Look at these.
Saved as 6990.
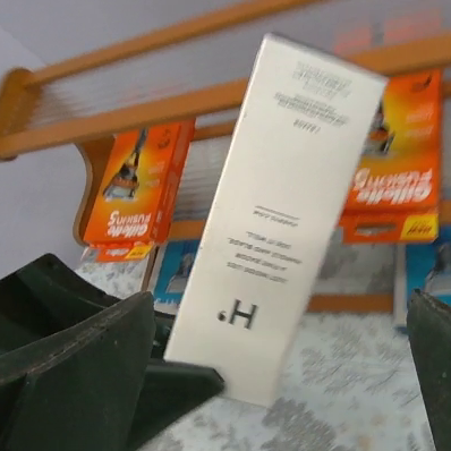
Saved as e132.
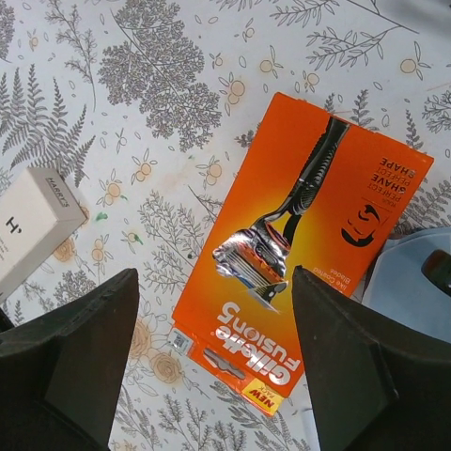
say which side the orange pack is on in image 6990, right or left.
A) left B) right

A

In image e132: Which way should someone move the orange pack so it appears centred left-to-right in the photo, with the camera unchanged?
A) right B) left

B

